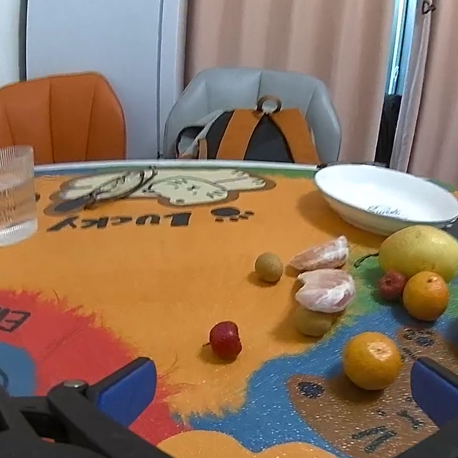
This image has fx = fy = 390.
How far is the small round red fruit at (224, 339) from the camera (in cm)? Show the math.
Actual span ≈ 2.6 cm
Edge pixels: (220, 322), (229, 359)
Span in pixels = √((229 - 220)² + (359 - 322)²) = 38 px
Depth = focal length · actual span / span in pixels = 390 · 2.6 / 38 = 26.7 cm
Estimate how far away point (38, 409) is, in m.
0.079
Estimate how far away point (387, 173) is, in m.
0.575
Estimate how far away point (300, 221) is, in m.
0.475
